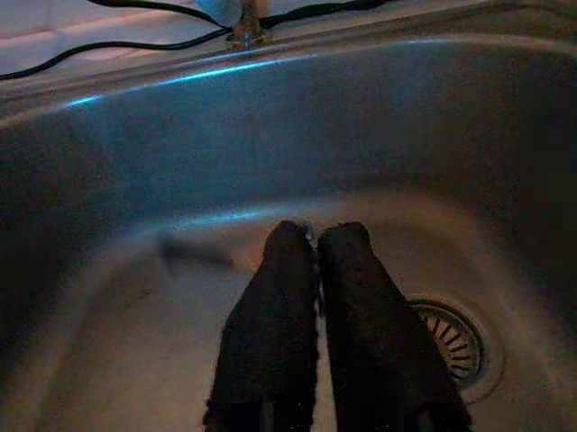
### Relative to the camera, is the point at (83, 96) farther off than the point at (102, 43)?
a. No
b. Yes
a

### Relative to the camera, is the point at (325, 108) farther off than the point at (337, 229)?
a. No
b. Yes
b

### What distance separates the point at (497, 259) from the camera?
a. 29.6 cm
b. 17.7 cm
a

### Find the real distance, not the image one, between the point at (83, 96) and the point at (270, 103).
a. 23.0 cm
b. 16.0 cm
b

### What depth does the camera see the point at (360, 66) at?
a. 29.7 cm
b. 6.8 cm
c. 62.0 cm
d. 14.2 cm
a

